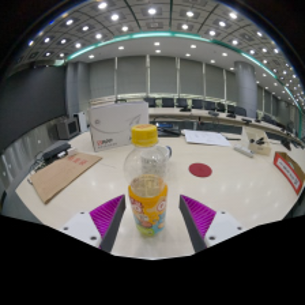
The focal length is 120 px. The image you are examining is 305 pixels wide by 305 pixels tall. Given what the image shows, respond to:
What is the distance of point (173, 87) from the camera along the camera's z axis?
4.688 meters

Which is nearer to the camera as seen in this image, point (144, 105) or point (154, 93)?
point (144, 105)

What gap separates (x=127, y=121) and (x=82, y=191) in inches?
15.64

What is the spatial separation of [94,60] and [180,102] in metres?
4.336

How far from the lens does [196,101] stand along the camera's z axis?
4.594 m

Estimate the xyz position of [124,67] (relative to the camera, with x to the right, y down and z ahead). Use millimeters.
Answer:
(-1207, -3637, 4045)

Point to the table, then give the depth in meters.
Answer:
(231, 194), 0.283 meters

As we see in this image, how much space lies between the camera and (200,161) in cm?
46.5

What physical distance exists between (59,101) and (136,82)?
3.269 m

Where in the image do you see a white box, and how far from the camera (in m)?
(116, 124), 0.560 m

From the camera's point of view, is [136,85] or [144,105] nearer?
[144,105]

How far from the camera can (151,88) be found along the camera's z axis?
4639 mm

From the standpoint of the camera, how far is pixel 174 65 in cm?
421.5

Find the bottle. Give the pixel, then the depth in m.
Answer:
(147, 181), 0.135 m

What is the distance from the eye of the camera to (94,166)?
1.459 feet

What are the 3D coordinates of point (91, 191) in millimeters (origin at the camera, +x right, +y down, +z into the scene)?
(-187, 120, 317)

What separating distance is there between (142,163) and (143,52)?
17.254ft

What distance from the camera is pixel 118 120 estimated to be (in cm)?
55.6

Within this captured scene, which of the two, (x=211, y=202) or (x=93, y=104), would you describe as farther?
(x=93, y=104)

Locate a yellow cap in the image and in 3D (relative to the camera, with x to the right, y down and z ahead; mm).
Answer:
(144,136), at (-8, -16, 125)

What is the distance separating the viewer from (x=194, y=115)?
1761mm
